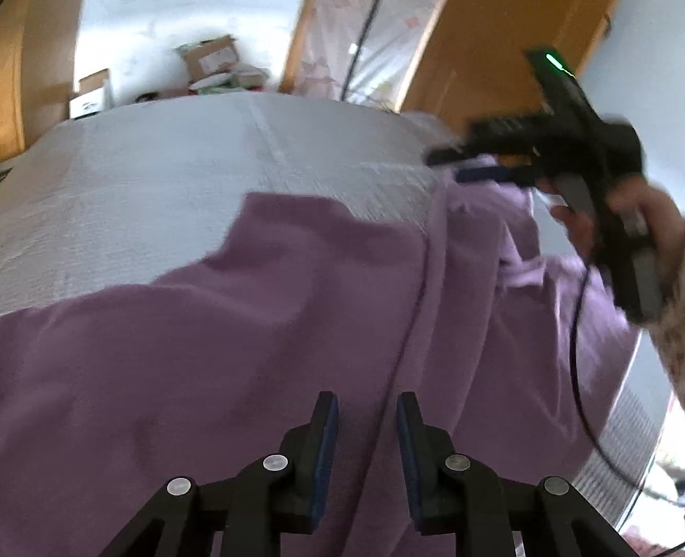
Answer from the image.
Ranking point column 156, row 151 and point column 304, row 477 by distance from the camera, which comes out farther? Tell me briefly. It would be point column 156, row 151.
Estimate the true distance between point column 156, row 151 and point column 326, row 124. Use centimetres. Tell me briefly. Straight line: 25.3 cm.
Depth estimate for point column 358, row 457, please. Use centimetres. Tell me briefly. Looks like 11.8 cm.
Which is closer to where the photo was taken from, point column 502, row 70 or point column 265, row 255? Tell me briefly. It's point column 265, row 255.
Which is more close to camera, point column 326, row 124 or point column 599, row 509? Tell me briefly. Closer: point column 599, row 509
Estimate the true distance between point column 304, row 477 and point column 502, row 70. Use centimetres. Tell me briefly. Close to 157.2 cm.
